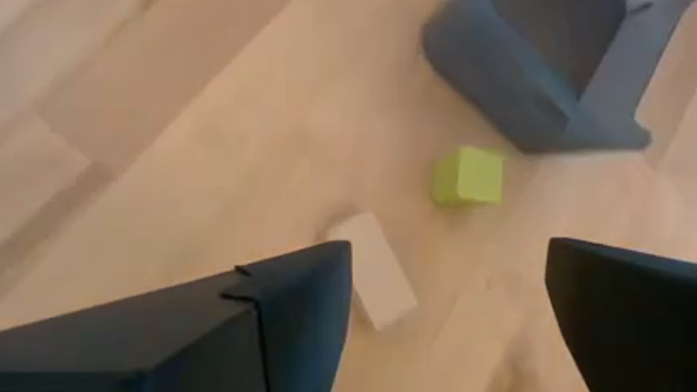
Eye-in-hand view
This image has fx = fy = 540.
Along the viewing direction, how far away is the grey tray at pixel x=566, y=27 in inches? Approx. 14.9 inches
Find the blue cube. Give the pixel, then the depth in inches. The camera can't see the blue cube from here.
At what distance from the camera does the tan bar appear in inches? Approx. 11.7 inches
